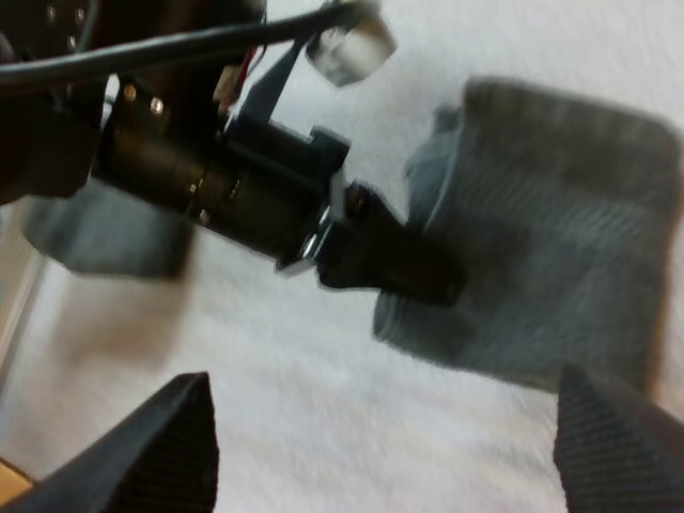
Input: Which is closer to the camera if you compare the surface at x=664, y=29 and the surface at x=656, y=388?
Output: From the camera's viewpoint, the closer of the surface at x=664, y=29 and the surface at x=656, y=388 is the surface at x=656, y=388.
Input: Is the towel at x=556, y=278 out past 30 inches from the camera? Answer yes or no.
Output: no
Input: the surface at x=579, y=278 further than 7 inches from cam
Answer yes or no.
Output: yes
